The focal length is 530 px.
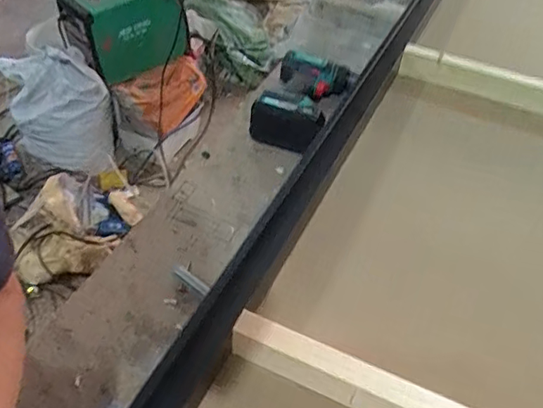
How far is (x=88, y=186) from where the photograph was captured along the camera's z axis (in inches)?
76.35

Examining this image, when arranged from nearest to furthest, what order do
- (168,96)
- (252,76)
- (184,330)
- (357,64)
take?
(184,330)
(357,64)
(168,96)
(252,76)

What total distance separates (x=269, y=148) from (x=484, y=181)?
0.329 meters

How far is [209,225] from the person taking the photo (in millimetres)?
744

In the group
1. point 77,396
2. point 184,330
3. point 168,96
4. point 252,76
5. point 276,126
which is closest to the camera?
point 77,396

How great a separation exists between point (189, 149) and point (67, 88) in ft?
1.683

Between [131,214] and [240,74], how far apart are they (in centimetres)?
108.8

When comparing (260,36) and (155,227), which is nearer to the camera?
(155,227)

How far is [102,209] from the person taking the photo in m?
1.876

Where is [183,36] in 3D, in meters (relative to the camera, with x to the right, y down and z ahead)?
(-0.349, -0.668, 2.117)

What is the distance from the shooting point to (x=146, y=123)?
2000 millimetres

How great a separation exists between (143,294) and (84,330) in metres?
0.080

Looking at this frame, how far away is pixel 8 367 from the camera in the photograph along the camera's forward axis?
298 mm

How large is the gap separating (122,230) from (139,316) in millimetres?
1196

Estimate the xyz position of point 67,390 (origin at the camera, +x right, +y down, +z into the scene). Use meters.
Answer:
(-0.215, 0.196, 0.561)

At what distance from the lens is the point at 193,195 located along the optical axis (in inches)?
30.64

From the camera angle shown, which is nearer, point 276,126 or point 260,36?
point 276,126

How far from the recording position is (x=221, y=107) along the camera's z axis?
7.808 ft

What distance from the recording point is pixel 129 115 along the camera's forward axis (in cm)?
204.1

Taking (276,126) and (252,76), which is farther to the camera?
(252,76)

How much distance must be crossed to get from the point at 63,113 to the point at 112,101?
0.221 metres

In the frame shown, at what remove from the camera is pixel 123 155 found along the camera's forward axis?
2136 millimetres

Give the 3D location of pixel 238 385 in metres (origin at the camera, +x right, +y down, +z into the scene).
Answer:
(-0.030, 0.165, 0.484)
